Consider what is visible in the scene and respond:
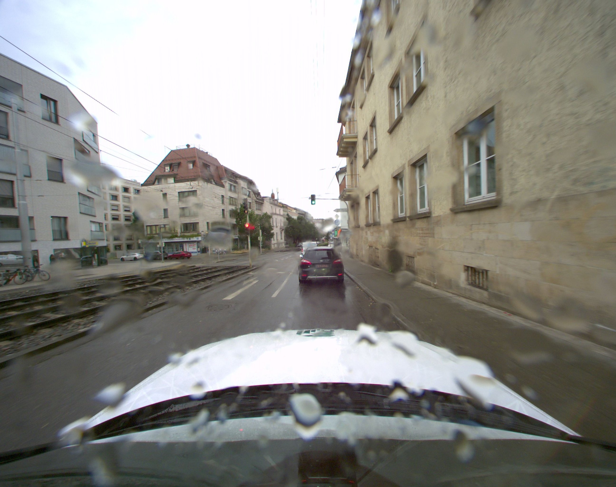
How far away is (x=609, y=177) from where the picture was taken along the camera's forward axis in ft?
8.77

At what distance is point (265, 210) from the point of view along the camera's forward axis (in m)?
70.9

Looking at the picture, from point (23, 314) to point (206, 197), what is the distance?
4442 centimetres

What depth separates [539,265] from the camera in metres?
3.57

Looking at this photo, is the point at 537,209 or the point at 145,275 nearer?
the point at 537,209

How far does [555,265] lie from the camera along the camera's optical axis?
331 centimetres

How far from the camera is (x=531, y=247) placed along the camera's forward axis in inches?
145

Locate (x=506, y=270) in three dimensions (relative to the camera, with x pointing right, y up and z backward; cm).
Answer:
(351, -50, -417)

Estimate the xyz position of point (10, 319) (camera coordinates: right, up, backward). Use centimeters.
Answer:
(-739, -188, -565)

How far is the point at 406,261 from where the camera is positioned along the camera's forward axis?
8.92 m

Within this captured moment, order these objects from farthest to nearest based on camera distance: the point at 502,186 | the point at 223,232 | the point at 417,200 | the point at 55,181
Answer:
the point at 223,232, the point at 55,181, the point at 417,200, the point at 502,186

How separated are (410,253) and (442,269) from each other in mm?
2131

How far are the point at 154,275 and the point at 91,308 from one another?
9.56m

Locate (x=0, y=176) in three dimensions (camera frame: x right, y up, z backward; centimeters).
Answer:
(-2590, 540, -1914)

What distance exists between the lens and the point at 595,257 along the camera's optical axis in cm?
285

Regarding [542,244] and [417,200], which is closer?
[542,244]

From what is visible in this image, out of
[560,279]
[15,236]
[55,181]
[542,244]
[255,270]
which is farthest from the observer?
[55,181]

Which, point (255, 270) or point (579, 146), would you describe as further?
point (255, 270)

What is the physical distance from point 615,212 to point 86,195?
1517 inches

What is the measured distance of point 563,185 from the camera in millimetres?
3167

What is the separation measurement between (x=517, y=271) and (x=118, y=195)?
85730mm

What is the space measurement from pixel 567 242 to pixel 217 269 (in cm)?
1963

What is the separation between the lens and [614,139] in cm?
262
